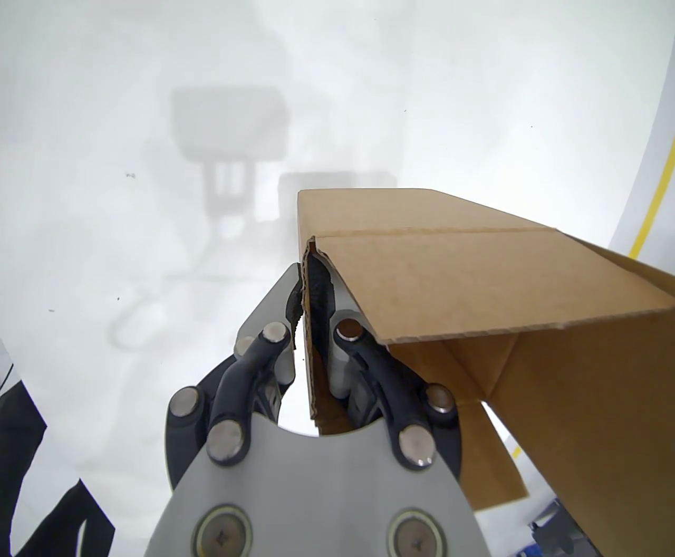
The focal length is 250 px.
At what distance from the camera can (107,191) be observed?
166 mm

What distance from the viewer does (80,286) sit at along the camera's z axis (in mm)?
186

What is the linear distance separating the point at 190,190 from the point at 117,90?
0.235 feet

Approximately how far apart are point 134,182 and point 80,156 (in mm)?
35

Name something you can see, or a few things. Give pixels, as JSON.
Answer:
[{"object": "carton", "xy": [465, 273]}]

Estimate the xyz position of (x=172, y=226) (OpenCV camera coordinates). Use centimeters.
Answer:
(-11.7, -3.2, 18.4)

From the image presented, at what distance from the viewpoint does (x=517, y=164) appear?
0.216 metres

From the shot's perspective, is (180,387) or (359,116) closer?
(359,116)

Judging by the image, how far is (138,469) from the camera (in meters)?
0.274

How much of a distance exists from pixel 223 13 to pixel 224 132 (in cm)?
6.8

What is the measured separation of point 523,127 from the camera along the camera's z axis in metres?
0.204

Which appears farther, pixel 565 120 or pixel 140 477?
pixel 140 477

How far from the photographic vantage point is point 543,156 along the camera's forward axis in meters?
0.217

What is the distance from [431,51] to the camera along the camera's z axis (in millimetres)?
171

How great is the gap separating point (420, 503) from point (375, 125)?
205mm

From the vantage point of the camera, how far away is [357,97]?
174mm

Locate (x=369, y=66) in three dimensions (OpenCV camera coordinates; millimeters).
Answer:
(27, -141, 168)

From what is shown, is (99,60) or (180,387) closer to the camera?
(99,60)
